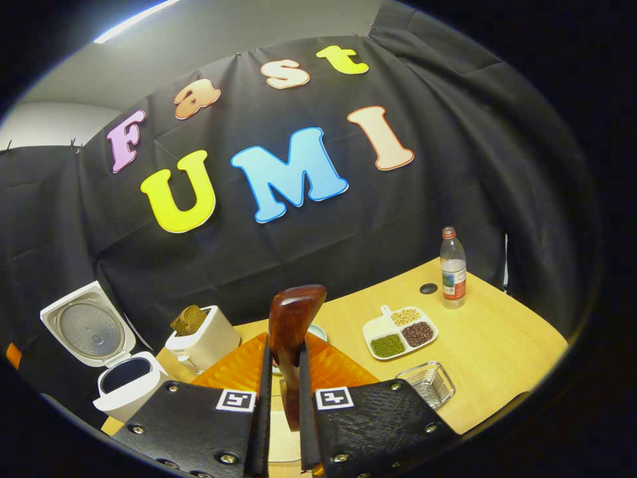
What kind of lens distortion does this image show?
Wide-angle fisheye distortion
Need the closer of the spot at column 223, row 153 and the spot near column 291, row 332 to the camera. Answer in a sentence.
Out of the spot at column 223, row 153 and the spot near column 291, row 332, closest to the camera is the spot near column 291, row 332.
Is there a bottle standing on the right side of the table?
Yes, there is.
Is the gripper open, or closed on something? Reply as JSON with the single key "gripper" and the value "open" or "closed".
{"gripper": "closed"}
